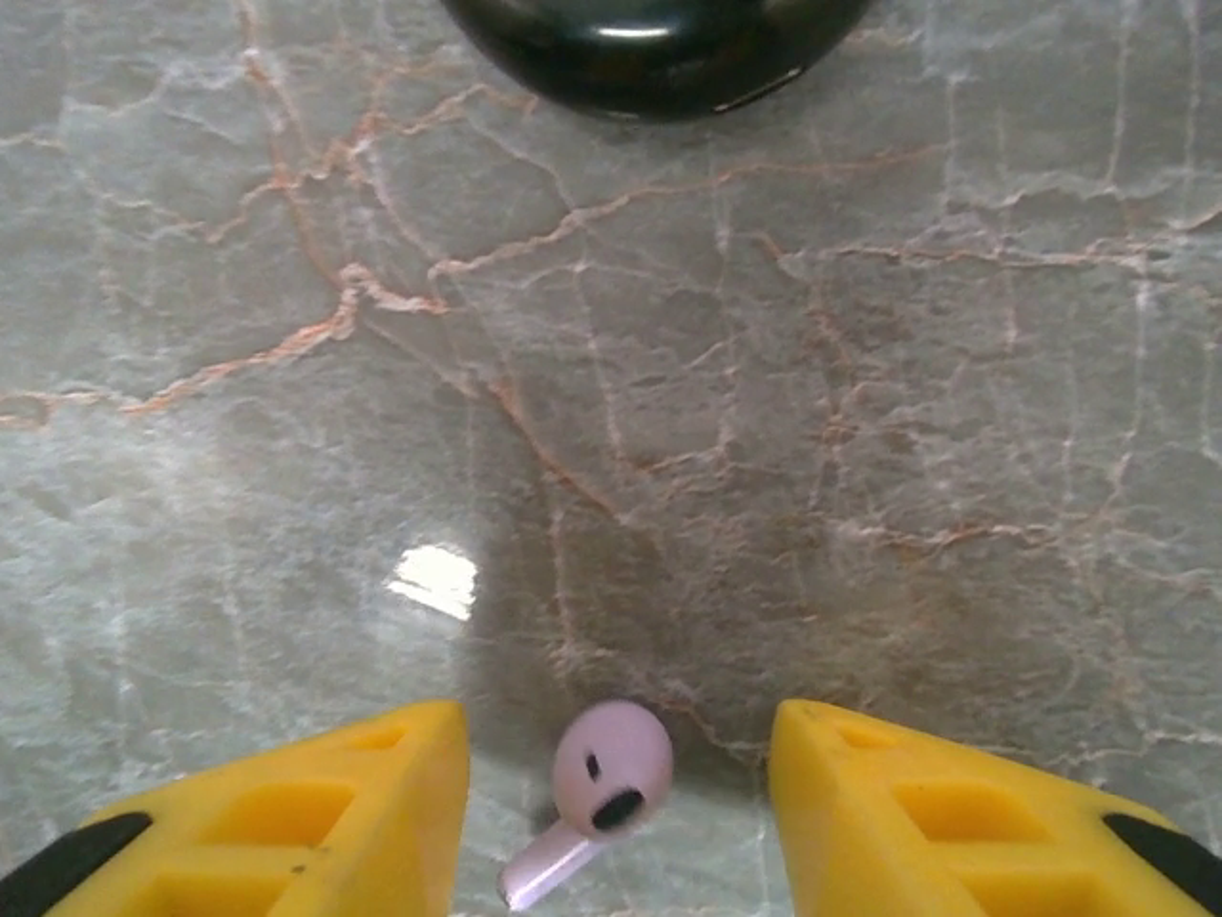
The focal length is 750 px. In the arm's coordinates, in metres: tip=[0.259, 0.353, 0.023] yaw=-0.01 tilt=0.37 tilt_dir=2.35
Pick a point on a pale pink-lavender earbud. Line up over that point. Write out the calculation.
Pale pink-lavender earbud: at (613, 765)
Where the gripper would land: (621, 733)
Offset right in the image ≈ 0.000 m
Offset up in the image ≈ -0.002 m
Image right, in the arm's axes = (cos(yaw), sin(yaw)) = (cos(-0.01), sin(-0.01)) = (1.000, -0.010)
Image up, in the arm's axes = (-sin(yaw), cos(yaw)) = (0.010, 1.000)
Move = offset right × image right + offset up × image up = 0.000 × (1.000, -0.010) + (-0.002) × (0.010, 1.000) = (0.000, -0.002) m
Target = tip + move = (0.259, 0.353) + (0.000, -0.002) = (0.259, 0.351) m
Length of the move = √(0.000² + (-0.002)²) = 0.002 m
Lined up before the move (within 0.02 m)? 0.002 < 0.02, so yes
